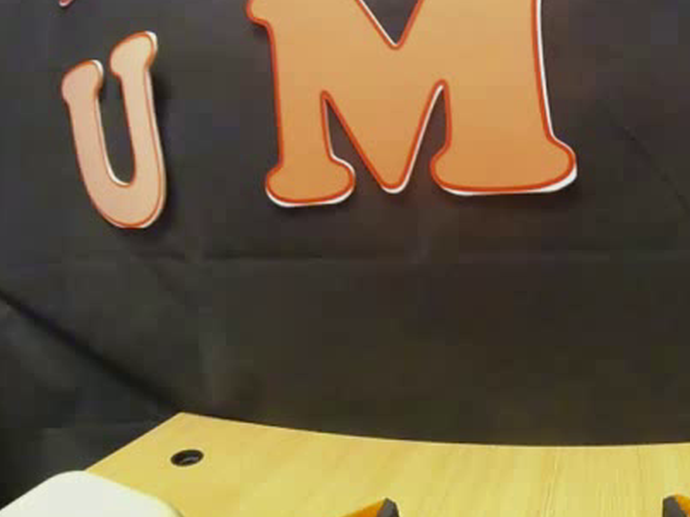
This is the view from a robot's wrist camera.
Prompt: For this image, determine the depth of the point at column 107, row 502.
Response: 43 centimetres or so.

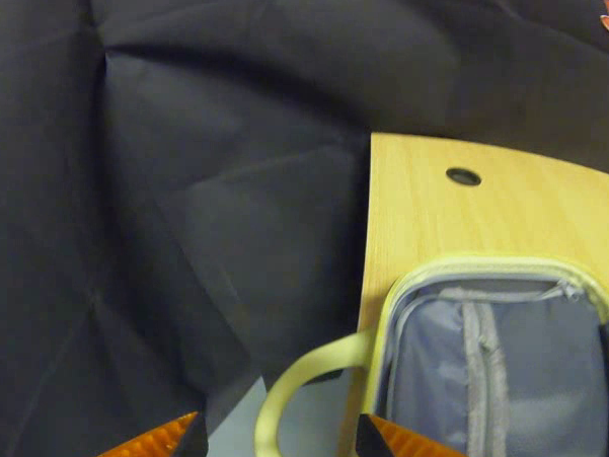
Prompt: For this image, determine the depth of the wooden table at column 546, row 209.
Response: 34 centimetres or so.

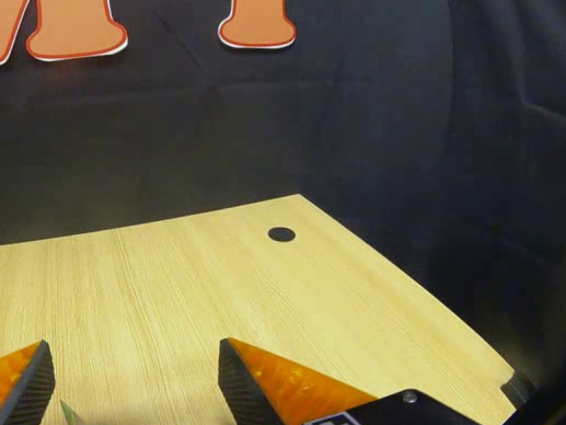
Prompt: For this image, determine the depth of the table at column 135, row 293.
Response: 50 centimetres or so.

